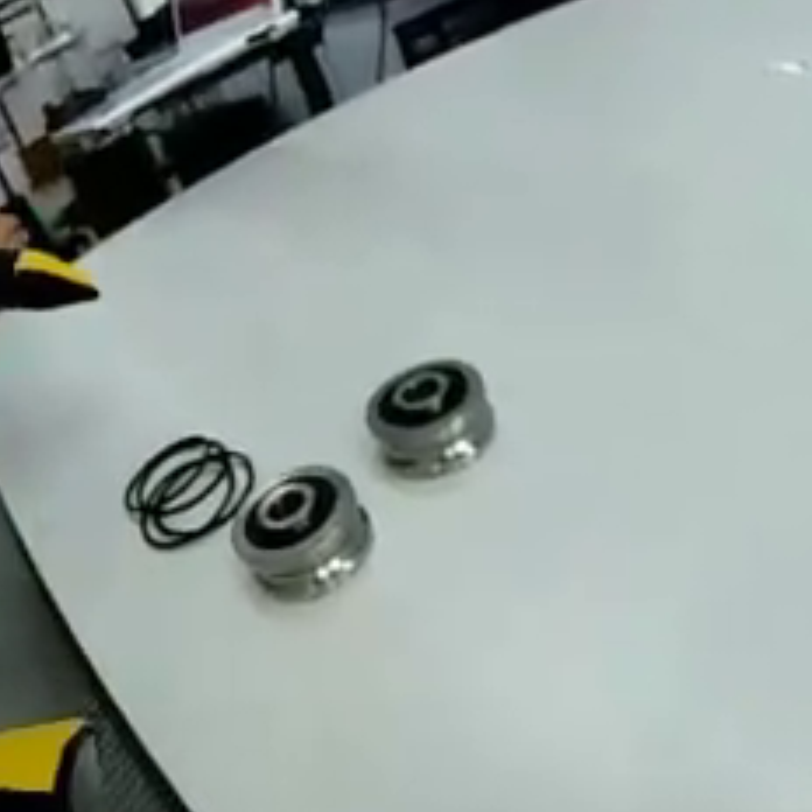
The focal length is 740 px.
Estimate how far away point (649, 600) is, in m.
0.179
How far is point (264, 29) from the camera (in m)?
0.723
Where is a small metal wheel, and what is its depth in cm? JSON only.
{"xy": [428, 414], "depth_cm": 23.6}
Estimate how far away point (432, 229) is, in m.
0.408
